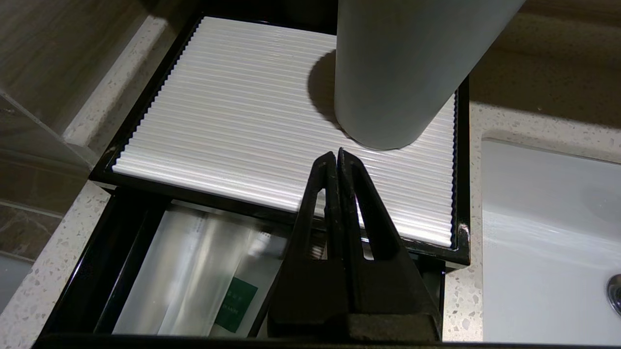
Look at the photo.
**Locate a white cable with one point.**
No white cable in view, so I can't say.

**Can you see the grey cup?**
yes

